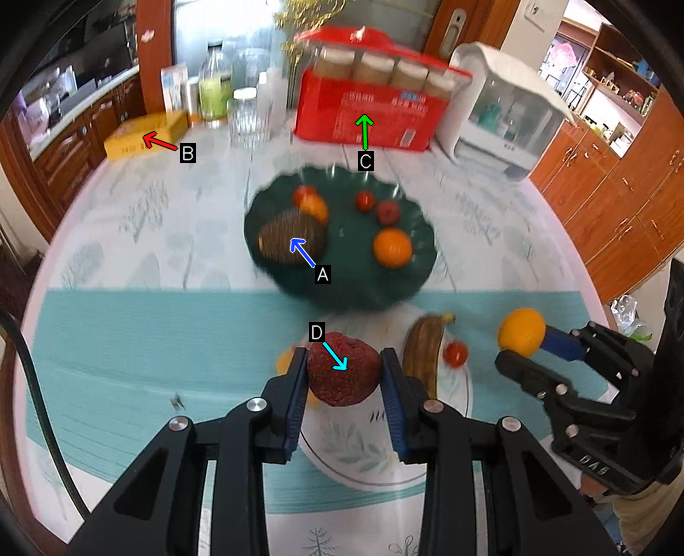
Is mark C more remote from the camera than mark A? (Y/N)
Y
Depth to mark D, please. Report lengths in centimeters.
It's 10.2 centimeters away.
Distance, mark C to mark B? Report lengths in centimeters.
That's roughly 42.6 centimeters.
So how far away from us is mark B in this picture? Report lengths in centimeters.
Estimated at 34.3 centimeters.
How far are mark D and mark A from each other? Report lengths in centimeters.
Approximately 17.7 centimeters.
